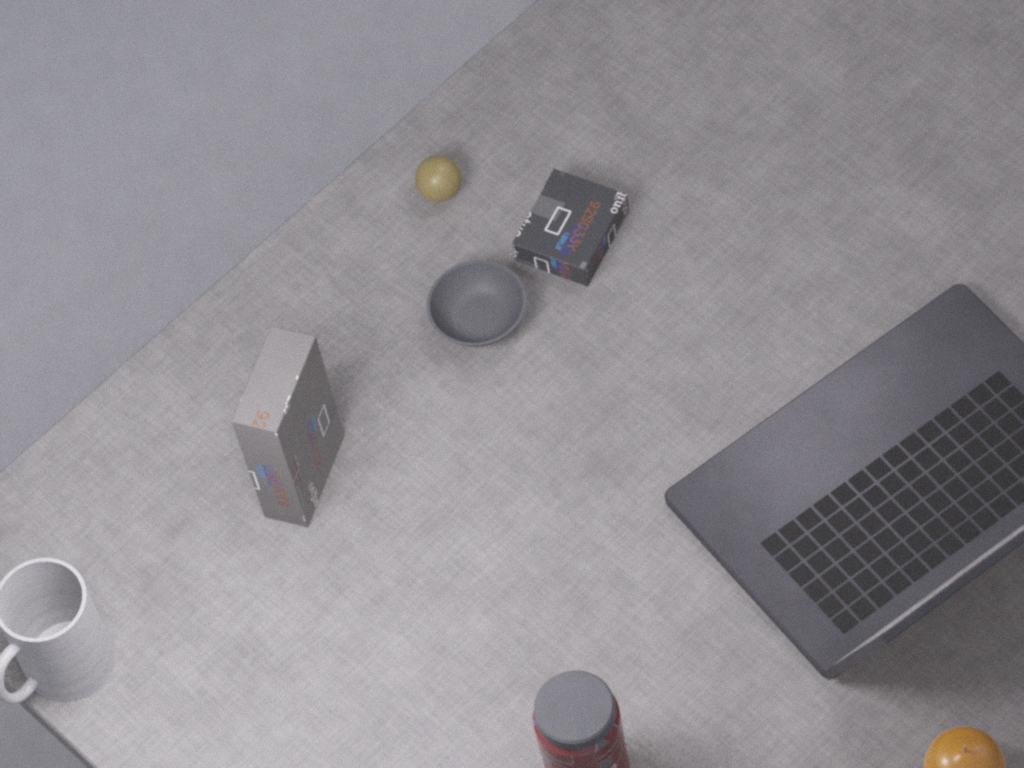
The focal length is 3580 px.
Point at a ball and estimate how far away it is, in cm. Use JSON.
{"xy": [438, 178], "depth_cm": 322.9}
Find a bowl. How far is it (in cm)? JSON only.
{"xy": [476, 303], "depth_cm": 319.8}
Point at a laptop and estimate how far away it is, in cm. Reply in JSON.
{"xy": [874, 484], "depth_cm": 305.2}
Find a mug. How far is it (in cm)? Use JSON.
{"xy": [52, 633], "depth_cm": 307.4}
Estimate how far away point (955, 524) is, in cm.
302.3
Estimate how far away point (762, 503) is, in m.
3.055
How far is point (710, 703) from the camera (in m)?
2.977
